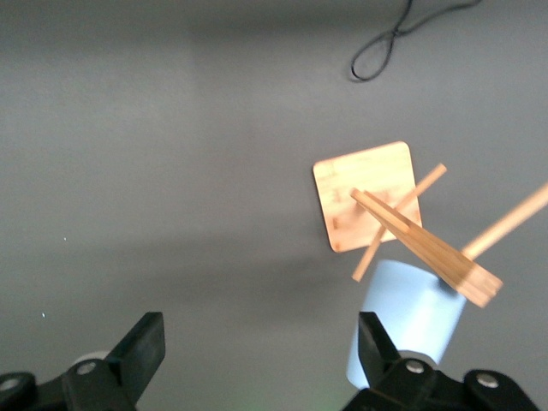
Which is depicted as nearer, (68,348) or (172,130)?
(172,130)

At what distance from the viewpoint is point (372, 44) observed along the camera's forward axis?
1.685ft

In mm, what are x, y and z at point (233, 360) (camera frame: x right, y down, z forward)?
(-83, 297, 636)

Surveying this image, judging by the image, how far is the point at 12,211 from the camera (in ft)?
1.89

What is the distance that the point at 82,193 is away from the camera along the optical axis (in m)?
0.57

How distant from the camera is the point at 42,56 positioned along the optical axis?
521mm

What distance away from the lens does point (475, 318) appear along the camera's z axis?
61.3 cm

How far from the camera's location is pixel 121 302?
61.1 cm

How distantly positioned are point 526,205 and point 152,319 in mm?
257

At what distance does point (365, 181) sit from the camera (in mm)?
548

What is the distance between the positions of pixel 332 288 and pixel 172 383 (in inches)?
14.48

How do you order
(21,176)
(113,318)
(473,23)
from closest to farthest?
(473,23), (21,176), (113,318)

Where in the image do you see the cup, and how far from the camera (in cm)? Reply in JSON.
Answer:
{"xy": [411, 316], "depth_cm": 26.7}

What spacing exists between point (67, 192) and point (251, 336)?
41.7 centimetres

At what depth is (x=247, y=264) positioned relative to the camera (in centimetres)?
59.3

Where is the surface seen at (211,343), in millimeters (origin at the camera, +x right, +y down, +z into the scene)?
(-123, 261, 628)

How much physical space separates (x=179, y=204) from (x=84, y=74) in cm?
25.5

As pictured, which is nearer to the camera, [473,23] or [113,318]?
[473,23]

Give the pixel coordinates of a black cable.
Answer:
(385,43)
